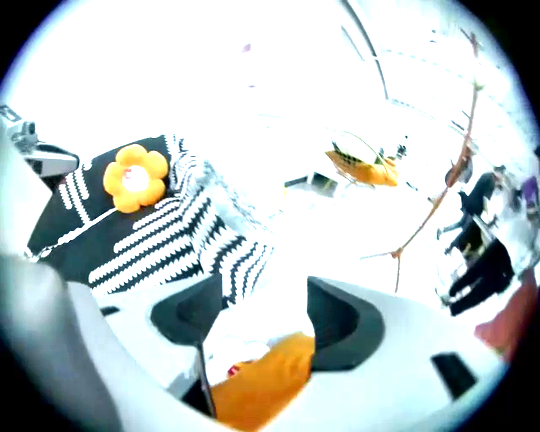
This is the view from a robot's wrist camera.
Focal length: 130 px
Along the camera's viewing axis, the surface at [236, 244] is 285 mm out.
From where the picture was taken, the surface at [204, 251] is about 266 mm away.
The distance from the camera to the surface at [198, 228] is 288 mm.
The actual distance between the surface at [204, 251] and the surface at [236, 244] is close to 73 mm.
